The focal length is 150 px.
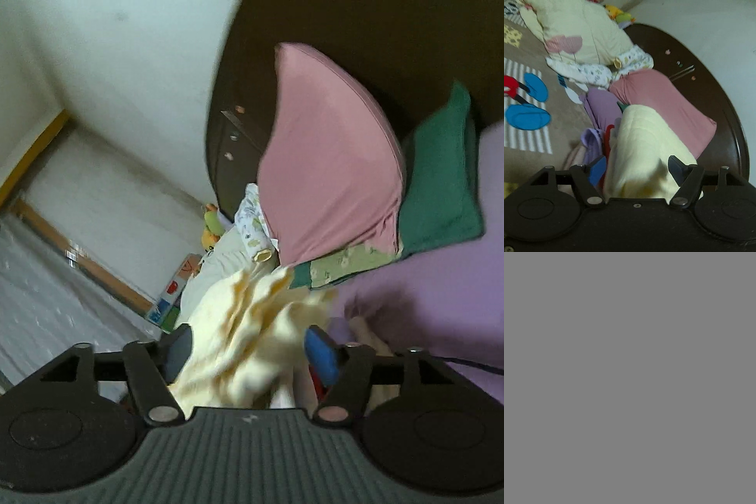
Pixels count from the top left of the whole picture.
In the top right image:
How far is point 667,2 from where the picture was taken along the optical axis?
1018mm

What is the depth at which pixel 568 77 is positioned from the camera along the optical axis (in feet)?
1.653

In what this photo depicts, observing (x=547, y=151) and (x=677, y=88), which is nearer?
(x=547, y=151)

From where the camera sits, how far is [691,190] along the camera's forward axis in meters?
0.066

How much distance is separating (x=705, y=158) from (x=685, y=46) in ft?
2.536

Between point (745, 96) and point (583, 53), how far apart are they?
2.996 ft

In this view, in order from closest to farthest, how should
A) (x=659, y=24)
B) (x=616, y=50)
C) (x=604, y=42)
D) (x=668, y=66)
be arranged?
1. (x=604, y=42)
2. (x=616, y=50)
3. (x=668, y=66)
4. (x=659, y=24)

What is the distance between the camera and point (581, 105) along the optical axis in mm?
503

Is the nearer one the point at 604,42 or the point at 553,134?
the point at 553,134

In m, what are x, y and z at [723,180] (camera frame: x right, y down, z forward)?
(0.054, 0.032, 0.066)

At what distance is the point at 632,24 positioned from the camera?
1073mm

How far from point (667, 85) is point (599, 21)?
51.9 cm

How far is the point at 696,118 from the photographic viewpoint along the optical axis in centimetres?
67.5

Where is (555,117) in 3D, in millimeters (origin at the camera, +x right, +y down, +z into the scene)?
(-213, -24, 372)

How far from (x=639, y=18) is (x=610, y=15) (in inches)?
11.87

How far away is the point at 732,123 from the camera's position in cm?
62.9

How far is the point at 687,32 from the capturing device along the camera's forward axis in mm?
886

